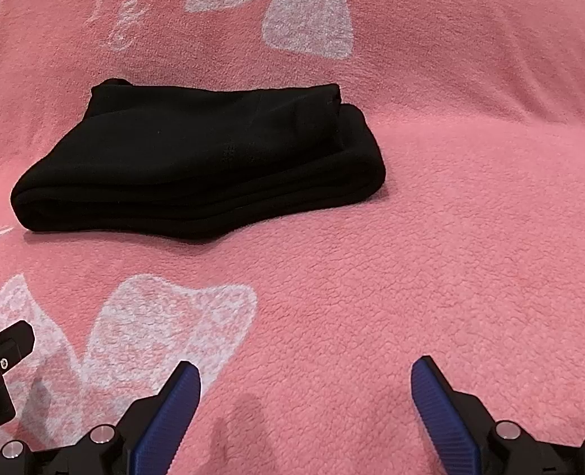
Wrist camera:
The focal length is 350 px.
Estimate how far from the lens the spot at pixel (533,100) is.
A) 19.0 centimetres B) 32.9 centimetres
B) 32.9 centimetres
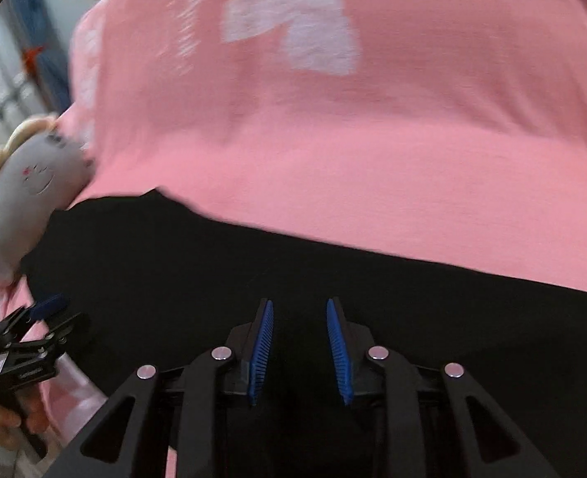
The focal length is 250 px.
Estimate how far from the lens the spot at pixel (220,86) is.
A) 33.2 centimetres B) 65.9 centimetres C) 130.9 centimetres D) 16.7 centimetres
A) 33.2 centimetres
